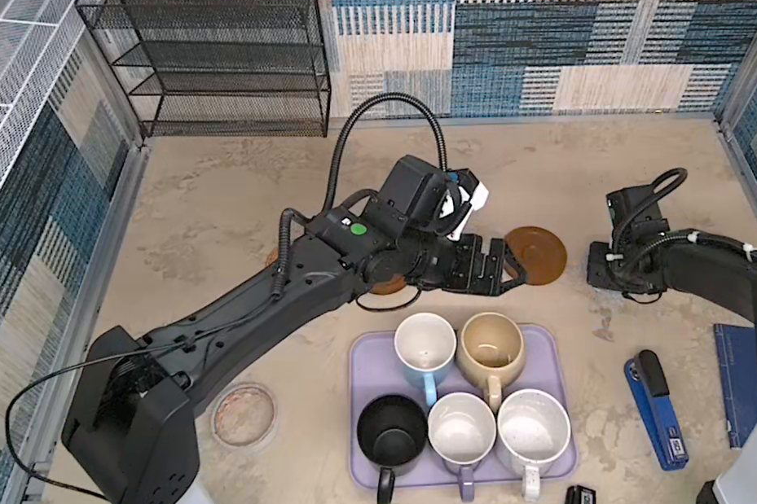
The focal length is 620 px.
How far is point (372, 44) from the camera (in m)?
1.132
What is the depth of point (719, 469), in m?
0.825
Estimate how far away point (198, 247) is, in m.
1.047
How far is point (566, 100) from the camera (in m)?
1.241
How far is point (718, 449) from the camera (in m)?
0.837
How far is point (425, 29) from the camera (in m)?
1.111
